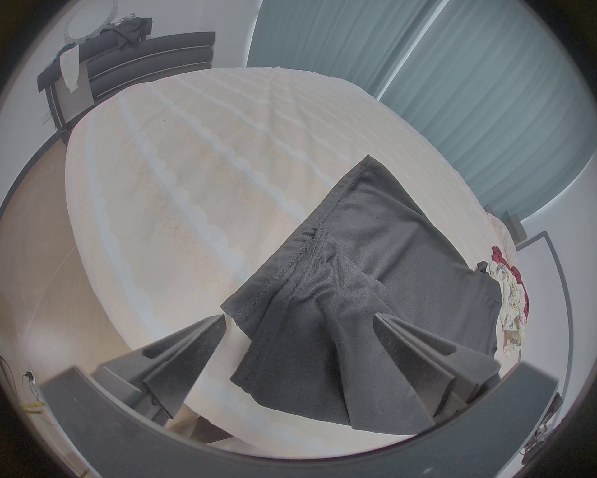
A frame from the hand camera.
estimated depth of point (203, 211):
5in
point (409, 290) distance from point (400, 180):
9in
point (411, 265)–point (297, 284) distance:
6in
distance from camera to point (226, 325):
4in
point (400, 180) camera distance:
11in
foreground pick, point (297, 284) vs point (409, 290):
Point (297, 284)
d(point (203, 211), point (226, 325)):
4in
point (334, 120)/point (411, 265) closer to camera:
Point (411, 265)
